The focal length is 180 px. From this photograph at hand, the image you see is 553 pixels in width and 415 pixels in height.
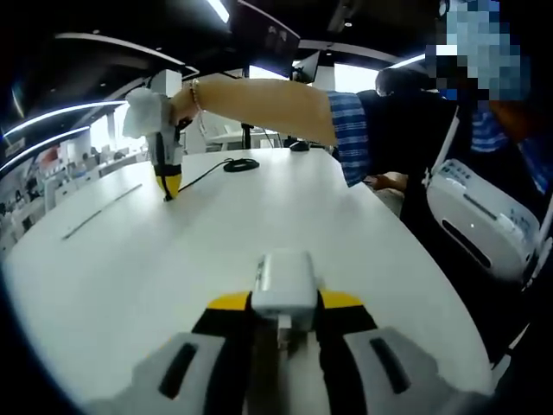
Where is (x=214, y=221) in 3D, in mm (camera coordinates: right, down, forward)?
(-86, 19, 227)

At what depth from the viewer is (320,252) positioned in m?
0.168

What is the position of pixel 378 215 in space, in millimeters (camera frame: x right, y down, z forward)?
(134, 12, 226)

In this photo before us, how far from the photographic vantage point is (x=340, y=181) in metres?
0.359

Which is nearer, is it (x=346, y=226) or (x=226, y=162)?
(x=346, y=226)

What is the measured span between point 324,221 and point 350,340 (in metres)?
0.171

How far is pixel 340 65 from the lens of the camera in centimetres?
369.4

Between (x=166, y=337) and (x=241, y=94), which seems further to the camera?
(x=241, y=94)

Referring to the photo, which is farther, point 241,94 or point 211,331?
point 241,94

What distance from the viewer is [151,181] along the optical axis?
17.01 inches

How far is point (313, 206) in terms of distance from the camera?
10.24 inches

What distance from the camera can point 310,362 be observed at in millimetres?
76

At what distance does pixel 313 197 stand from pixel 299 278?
20.5cm

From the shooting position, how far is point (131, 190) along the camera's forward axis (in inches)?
14.86

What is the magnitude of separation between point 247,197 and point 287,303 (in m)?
0.231

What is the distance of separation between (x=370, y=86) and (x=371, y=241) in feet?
18.122

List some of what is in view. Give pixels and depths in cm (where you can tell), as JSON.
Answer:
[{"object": "white charger adapter", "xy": [284, 287], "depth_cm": 8.8}, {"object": "coil", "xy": [240, 163], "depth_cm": 50.5}, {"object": "thin black cable", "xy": [212, 170]}, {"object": "white table", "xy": [260, 216], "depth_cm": 23.6}, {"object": "white bag", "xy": [479, 229]}]

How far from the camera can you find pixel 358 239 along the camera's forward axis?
18.3cm
